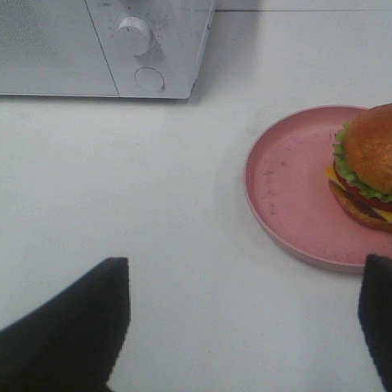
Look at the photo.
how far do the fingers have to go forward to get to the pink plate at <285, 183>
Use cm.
31.0 centimeters
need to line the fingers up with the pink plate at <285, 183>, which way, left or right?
right
